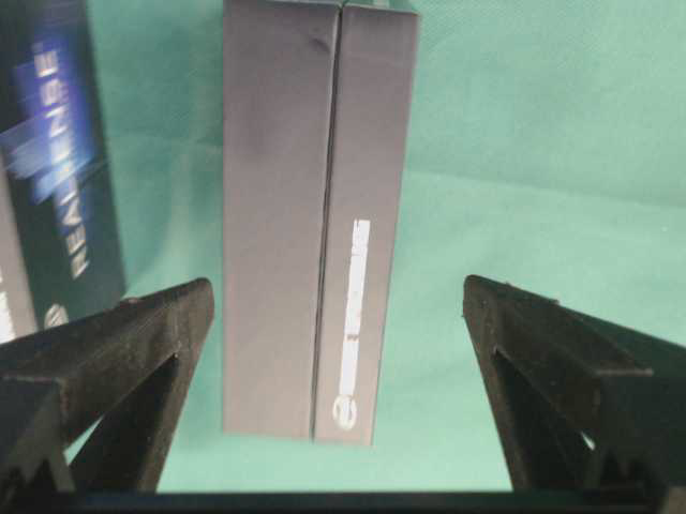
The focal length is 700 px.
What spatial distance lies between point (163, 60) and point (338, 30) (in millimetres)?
111

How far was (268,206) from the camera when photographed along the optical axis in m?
0.210

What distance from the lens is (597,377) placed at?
93 mm

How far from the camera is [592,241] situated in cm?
30.2

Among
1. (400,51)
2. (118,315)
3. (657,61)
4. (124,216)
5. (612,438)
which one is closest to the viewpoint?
(612,438)

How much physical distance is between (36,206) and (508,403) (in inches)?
6.72

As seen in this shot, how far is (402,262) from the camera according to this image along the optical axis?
31.0 centimetres

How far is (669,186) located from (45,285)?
9.75 inches

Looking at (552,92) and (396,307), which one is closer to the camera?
(552,92)

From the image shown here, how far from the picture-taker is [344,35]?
7.44 inches

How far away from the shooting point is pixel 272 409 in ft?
0.782

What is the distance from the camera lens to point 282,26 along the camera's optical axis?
0.190 meters

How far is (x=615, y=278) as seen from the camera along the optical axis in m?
0.308

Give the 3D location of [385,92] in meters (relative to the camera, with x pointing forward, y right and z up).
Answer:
(0.194, 0.013, 0.049)

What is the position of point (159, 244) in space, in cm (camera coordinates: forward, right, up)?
(31.0, -8.0, 1.0)

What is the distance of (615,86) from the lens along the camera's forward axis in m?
0.276

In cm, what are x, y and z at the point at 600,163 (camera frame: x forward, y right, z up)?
(28.9, 10.9, 4.3)

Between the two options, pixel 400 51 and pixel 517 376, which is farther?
pixel 400 51

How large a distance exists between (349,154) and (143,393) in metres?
0.099

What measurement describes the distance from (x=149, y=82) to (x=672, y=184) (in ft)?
0.718

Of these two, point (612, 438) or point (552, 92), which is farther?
point (552, 92)

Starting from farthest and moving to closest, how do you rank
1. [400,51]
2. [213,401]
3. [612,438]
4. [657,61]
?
[213,401]
[657,61]
[400,51]
[612,438]

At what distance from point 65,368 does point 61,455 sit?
0.012 m
